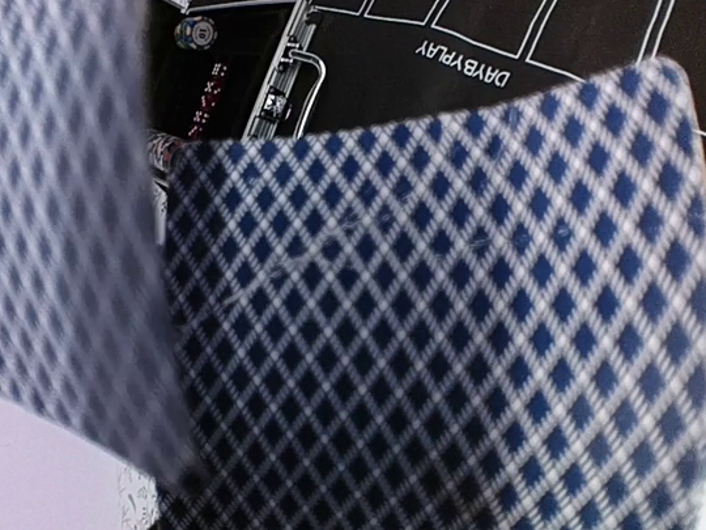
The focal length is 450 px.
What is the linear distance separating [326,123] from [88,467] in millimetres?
515

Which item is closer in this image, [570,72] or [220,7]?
[570,72]

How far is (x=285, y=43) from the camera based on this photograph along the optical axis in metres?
0.344

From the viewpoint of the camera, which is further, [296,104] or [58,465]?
[58,465]

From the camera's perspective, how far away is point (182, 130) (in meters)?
0.440

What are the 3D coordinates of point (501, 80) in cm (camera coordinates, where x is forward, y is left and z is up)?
(26.7, -9.9, 12.1)

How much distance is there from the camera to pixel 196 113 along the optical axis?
42.4 cm

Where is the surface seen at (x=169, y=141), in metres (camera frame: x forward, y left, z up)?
(0.416, 0.186, 0.125)

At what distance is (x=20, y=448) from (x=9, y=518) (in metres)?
0.098

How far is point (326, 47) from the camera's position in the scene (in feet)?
1.162

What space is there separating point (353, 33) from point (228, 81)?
0.146 m

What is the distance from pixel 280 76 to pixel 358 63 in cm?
6.9

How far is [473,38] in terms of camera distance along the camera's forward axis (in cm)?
27.8

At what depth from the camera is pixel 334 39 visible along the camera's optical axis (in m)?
0.351

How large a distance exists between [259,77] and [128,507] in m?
0.550

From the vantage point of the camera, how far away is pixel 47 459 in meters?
0.425

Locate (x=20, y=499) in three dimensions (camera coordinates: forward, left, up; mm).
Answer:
(384, 401, -288)

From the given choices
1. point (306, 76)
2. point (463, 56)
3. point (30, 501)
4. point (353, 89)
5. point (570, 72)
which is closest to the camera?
point (570, 72)

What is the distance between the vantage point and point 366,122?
0.323 meters

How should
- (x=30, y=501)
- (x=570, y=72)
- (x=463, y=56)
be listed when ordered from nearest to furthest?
1. (x=570, y=72)
2. (x=463, y=56)
3. (x=30, y=501)

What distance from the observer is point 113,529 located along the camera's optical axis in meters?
0.487

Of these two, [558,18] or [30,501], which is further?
[30,501]

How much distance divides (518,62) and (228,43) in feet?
1.011
